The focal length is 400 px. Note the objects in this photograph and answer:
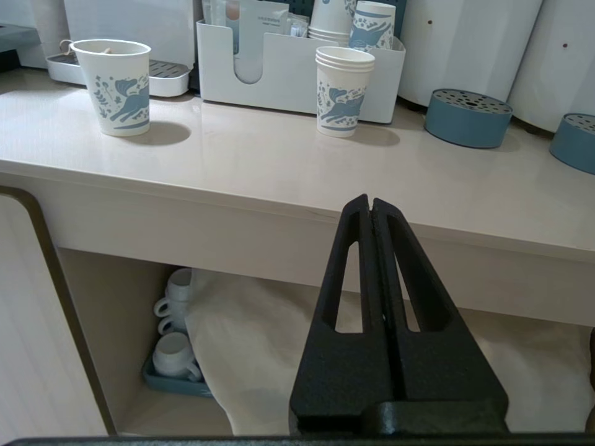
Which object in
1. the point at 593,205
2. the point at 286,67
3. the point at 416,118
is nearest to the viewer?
the point at 593,205

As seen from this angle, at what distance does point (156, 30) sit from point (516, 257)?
1.913ft

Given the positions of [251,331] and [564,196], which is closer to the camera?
[564,196]

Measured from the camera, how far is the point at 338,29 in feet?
1.90

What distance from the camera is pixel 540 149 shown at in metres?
0.57

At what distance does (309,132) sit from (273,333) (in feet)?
1.10

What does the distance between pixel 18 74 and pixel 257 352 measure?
0.54 metres

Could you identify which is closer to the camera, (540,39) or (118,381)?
(540,39)

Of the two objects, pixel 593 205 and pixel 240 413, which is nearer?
pixel 593 205

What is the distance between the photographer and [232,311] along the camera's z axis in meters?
0.69

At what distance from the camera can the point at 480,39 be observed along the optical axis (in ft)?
1.87

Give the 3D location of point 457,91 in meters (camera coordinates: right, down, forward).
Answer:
(0.247, -0.204, 0.609)

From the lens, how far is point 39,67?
25.41 inches

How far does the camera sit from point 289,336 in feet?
2.21

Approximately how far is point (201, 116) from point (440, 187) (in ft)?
1.04

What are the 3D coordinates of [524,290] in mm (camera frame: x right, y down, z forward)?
(234, 69, 399)

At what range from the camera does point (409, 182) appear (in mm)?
442

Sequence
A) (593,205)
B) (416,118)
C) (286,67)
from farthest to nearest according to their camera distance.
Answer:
(416,118) > (286,67) > (593,205)

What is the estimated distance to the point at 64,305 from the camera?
50.9 centimetres

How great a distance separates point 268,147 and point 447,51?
323 mm

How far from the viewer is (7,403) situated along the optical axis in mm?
649

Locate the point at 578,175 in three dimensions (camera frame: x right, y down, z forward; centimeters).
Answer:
(36.9, -6.3, 50.1)

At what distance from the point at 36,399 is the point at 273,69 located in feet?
1.93
